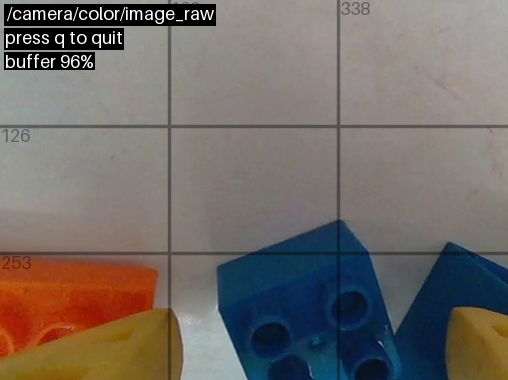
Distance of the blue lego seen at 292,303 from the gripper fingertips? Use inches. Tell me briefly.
Close to 0.3 in.
